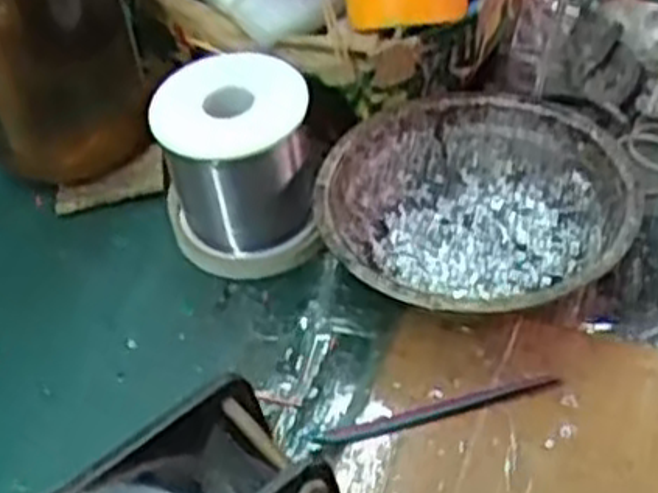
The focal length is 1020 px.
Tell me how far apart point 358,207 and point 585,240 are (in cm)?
9.7

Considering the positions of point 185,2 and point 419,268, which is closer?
point 419,268

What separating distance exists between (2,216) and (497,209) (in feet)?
0.771

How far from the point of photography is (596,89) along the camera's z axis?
1.600 feet

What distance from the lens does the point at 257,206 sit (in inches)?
17.39

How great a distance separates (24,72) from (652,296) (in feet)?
0.965

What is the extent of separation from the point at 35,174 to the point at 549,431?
0.274m

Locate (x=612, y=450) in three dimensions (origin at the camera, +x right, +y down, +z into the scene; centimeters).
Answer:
(10.3, 7.4, 36.7)

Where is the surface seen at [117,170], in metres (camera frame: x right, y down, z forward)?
(-0.103, -0.037, 0.495)

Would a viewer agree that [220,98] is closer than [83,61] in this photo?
Yes

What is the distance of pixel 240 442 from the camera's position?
25.2cm

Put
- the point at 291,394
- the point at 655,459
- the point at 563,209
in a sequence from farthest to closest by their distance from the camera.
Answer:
the point at 563,209 > the point at 291,394 > the point at 655,459

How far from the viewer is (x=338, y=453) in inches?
14.87

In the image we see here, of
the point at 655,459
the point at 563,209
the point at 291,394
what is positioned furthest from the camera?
the point at 563,209

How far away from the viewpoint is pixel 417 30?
443 mm

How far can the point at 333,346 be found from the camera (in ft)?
1.362

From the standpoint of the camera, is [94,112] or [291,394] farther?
[94,112]

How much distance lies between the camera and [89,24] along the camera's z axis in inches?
17.97

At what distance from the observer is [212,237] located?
45.7 cm

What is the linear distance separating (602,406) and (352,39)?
0.601 feet

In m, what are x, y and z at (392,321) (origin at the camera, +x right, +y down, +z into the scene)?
(0.026, 0.031, 0.417)

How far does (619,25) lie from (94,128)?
0.270m

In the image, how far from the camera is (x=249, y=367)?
0.414 meters
